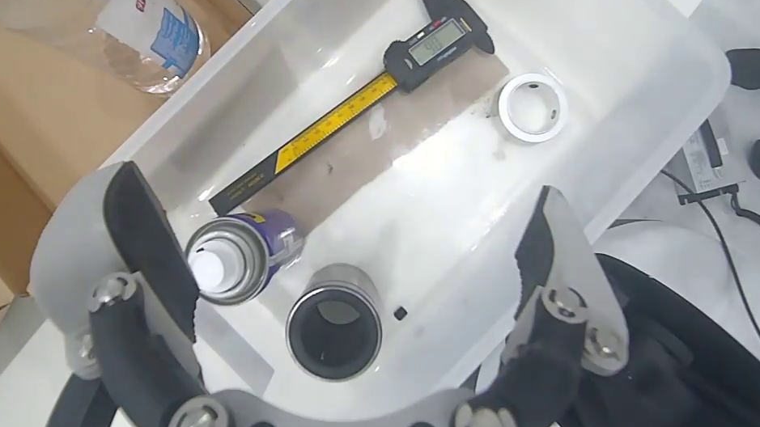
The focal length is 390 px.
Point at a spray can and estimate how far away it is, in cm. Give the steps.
Position in the image: (236, 252)
Edge pixels: (226, 215), (263, 288)
Span in the image = √((263 - 226)² + (288 - 215)²) = 82 px
True span ≈ 4.0 cm
Depth = focal length × true span / span in the image = 390 × 4.0 / 82 = 19.0 cm
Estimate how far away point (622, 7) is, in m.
0.199
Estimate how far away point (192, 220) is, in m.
0.284
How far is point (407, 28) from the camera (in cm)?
28.8
